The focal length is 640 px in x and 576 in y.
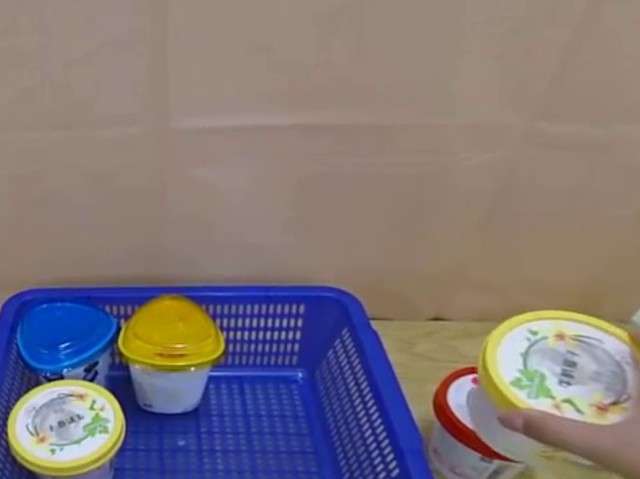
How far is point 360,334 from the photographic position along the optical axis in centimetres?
61.4

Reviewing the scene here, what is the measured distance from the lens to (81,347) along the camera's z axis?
546mm

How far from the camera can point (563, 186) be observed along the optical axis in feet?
2.329

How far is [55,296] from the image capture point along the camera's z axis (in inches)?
22.49

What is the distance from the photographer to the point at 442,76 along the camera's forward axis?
23.24 inches

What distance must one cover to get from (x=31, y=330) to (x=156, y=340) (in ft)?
0.382

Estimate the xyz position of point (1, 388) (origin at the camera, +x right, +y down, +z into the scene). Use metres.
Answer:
(-0.263, 0.142, 0.491)

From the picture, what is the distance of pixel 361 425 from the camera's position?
603 mm

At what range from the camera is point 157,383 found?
0.587m

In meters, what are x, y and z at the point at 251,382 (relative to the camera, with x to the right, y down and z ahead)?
(-0.067, 0.165, 0.669)

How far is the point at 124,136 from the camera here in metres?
0.556

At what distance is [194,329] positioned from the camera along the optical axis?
566mm

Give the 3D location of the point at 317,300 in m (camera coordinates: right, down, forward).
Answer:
(-0.003, 0.067, 0.658)

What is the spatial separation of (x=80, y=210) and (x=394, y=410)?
0.348m
